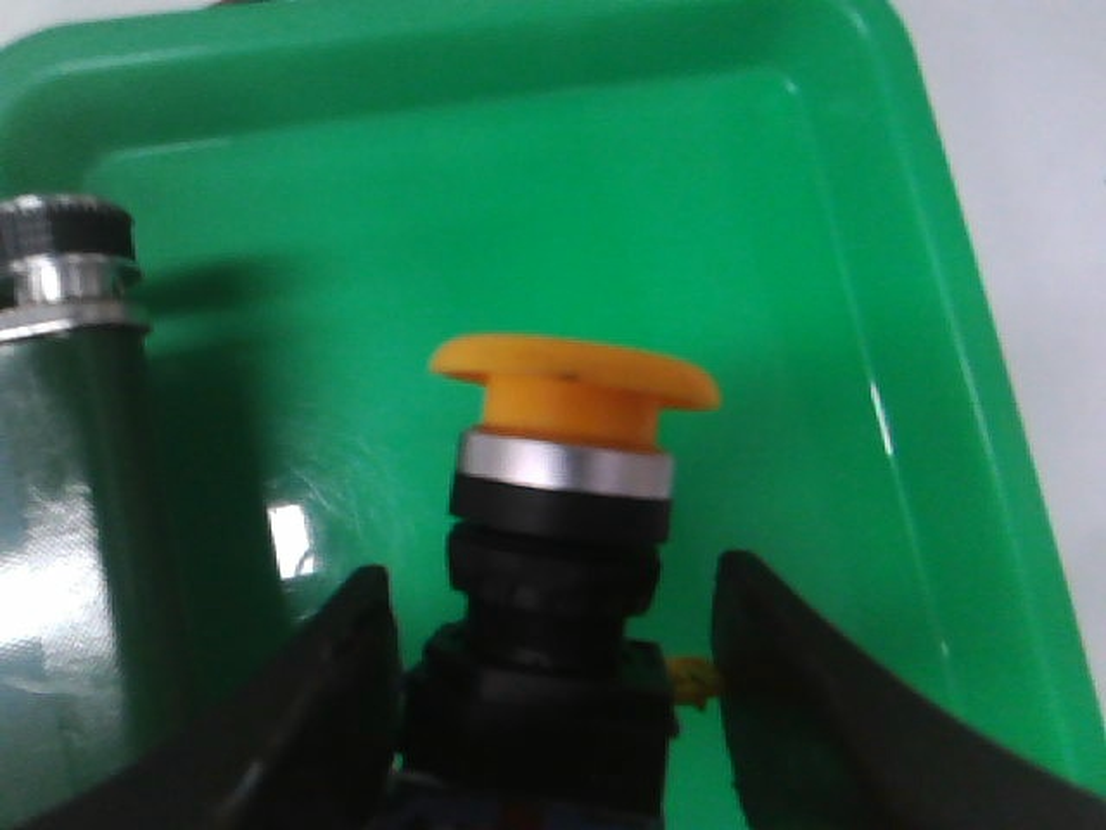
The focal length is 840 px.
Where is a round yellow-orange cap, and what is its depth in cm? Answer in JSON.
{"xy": [555, 388], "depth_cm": 10.5}
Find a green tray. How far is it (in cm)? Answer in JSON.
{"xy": [709, 182], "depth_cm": 23.9}
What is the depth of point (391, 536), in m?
0.206
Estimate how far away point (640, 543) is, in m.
0.106
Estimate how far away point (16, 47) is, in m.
0.183
